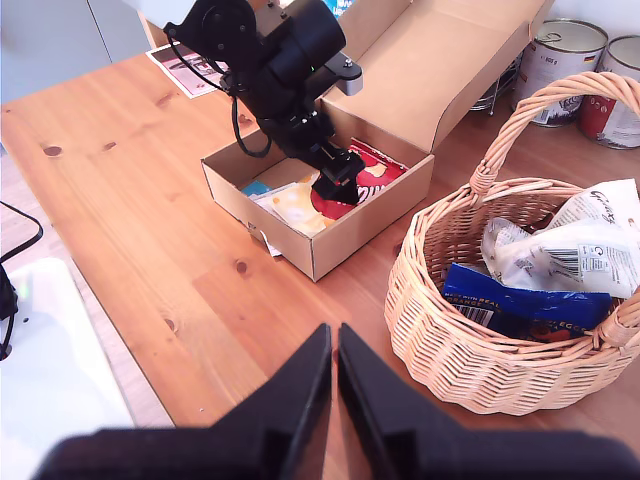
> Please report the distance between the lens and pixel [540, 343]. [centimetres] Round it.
about 30 centimetres
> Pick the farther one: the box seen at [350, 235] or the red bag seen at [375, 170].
the red bag
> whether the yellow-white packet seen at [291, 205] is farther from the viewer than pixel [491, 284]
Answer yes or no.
yes
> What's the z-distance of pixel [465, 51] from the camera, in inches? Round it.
about 23 inches
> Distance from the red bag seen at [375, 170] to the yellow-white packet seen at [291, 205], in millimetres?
about 122 millimetres
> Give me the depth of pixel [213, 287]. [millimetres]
about 499 millimetres
